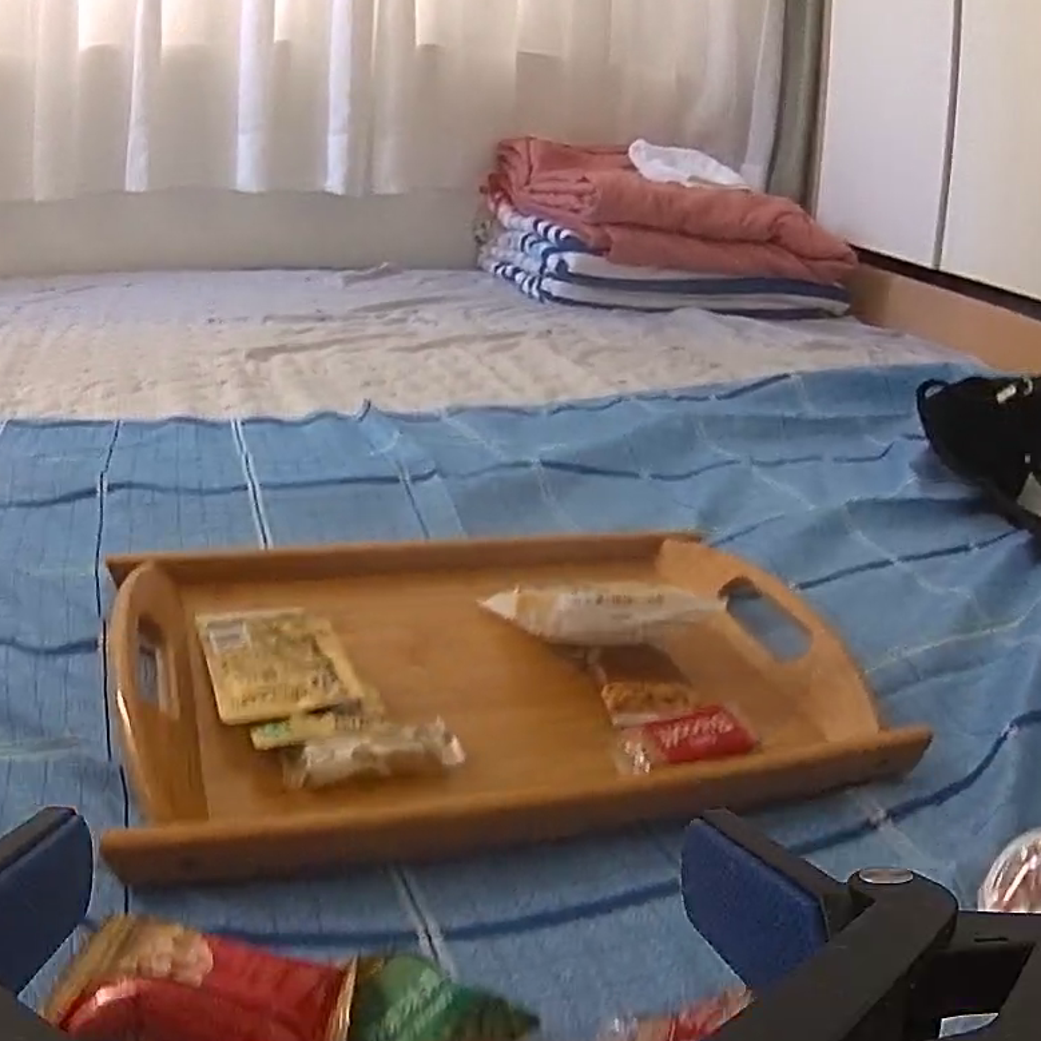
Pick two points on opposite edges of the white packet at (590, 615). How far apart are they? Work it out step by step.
Physical size ≈ 11.9 cm
Endpoints: (500, 618), (725, 612)
Apparent size = √((725 − 500)² + (618 − 612)²) = 225 px
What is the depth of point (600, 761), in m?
0.432
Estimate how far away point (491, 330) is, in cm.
125.9
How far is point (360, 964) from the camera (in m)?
0.305
